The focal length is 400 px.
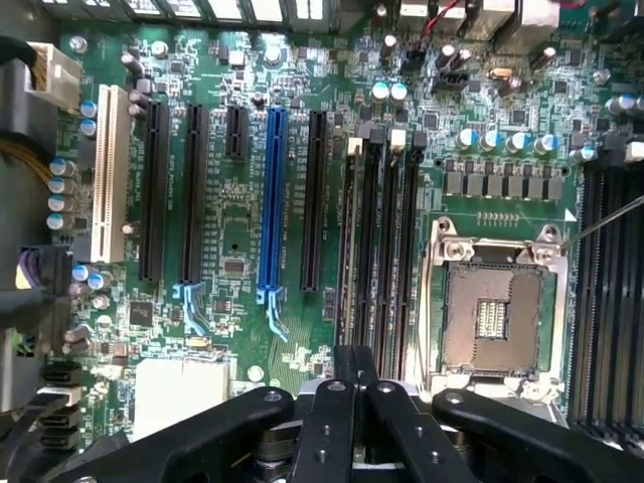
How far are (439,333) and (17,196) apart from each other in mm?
219

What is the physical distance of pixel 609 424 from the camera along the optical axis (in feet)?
0.66

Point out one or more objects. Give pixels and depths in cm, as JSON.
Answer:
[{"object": "CPU socket", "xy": [493, 313], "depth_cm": 20.5}]

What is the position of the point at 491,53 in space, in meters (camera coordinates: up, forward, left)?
(0.100, 0.203, -0.088)

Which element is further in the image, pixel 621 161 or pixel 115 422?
pixel 115 422

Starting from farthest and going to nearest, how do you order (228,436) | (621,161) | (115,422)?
1. (115,422)
2. (621,161)
3. (228,436)

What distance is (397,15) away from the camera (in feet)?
0.63

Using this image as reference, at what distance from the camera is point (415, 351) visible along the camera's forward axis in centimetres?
20.5

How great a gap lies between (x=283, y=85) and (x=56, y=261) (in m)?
0.14

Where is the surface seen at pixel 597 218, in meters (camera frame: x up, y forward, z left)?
(0.014, 0.201, -0.142)

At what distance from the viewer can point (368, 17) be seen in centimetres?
20.3

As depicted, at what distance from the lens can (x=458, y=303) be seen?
204mm

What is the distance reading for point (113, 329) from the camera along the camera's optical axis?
20.6 centimetres

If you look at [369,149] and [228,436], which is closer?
[228,436]

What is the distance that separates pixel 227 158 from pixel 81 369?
0.14 metres

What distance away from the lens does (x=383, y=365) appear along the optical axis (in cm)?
20.4

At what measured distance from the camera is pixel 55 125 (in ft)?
0.67

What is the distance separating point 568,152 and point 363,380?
167mm
